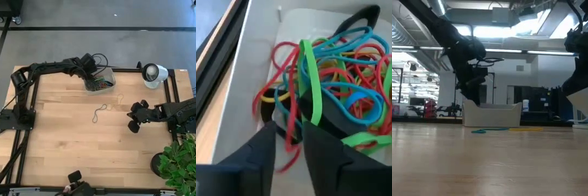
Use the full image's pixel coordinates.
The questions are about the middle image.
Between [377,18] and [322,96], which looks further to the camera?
[377,18]

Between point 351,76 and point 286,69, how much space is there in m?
0.059

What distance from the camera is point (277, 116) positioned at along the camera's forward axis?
15.7 centimetres

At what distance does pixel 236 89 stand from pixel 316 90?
0.056 m

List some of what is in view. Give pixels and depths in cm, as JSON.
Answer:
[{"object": "bin", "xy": [245, 81], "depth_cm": 12.2}]

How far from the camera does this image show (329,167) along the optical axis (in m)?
0.071

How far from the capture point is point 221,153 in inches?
3.91

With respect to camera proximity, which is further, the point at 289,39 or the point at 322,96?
the point at 289,39

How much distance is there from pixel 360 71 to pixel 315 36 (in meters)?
0.064

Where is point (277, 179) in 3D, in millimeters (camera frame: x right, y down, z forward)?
(-6, 30, 63)

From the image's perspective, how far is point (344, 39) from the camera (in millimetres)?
177

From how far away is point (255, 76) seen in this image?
0.142 metres

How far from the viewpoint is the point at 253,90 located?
14.3cm

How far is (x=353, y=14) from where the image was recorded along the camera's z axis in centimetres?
18.8

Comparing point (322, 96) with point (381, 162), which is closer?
point (322, 96)

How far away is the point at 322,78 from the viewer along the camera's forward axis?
0.151 meters

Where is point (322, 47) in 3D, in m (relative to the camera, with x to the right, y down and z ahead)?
(0.024, -0.044, 0.157)

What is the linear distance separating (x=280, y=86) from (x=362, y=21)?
10.9cm
